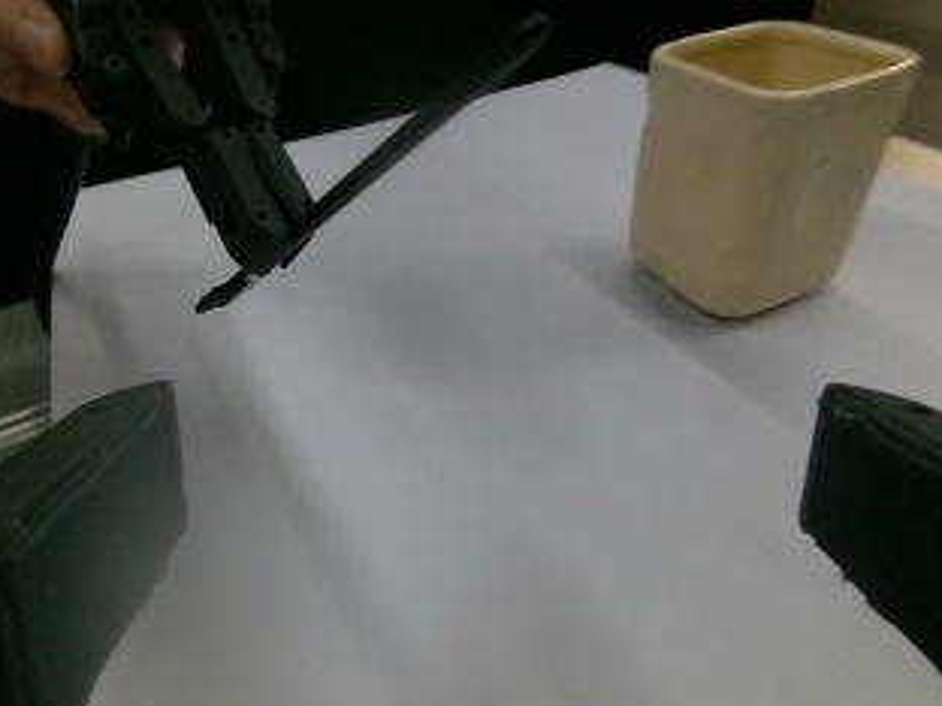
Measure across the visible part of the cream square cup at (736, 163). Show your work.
True span ≈ 9.7 cm
Edge pixels: (642, 140), (865, 195)
Span in pixels = √((865 - 642)² + (195 - 140)²) = 230 px
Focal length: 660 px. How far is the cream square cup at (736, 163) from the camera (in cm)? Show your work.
Distance = focal length × true span / span in pixels = 660 × 9.7 / 230 = 27.8 cm
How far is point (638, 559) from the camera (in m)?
0.221
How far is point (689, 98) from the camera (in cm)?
27.1
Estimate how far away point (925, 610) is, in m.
0.073
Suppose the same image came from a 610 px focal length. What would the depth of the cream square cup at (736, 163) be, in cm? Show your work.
Distance = focal length × true span / span in pixels = 610 × 9.7 / 230 = 25.7 cm
